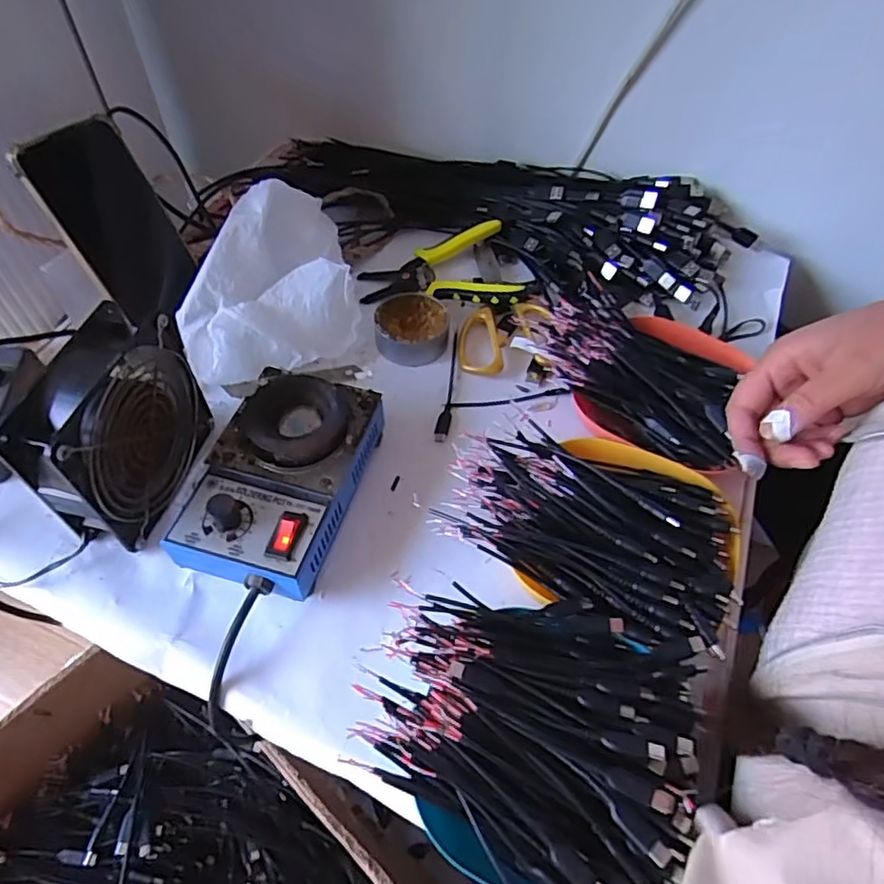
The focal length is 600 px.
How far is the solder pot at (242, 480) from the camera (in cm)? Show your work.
Edge pixels: (321, 379), (230, 581)
Actual span across the view ~ 15.2 cm
Apparent span = sqrt((321 - 230)**2 + (581 - 379)**2) = 222 px
Depth = focal length * actual span / apparent span = 600 * 15.2 / 222 = 41.1 cm
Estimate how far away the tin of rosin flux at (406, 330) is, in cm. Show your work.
Edge pixels: (374, 330), (449, 330)
Actual span across the view ~ 6.6 cm
Apparent span = 449 - 374 = 75 px
Depth = focal length * actual span / apparent span = 600 * 6.6 / 75 = 52.8 cm
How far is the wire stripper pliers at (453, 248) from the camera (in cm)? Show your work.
Edge pixels: (359, 281), (501, 222)
Actual span across the view ~ 14.6 cm
Apparent span = sqrt((501 - 359)**2 + (281 - 222)**2) = 154 px
Depth = focal length * actual span / apparent span = 600 * 14.6 / 154 = 56.9 cm
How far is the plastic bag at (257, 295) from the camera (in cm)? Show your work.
Edge pixels: (257, 184), (256, 377)
Actual span across the view ~ 16.0 cm
Apparent span = sqrt((257 - 256)**2 + (377 - 184)**2) = 193 px
Depth = focal length * actual span / apparent span = 600 * 16.0 / 193 = 49.7 cm
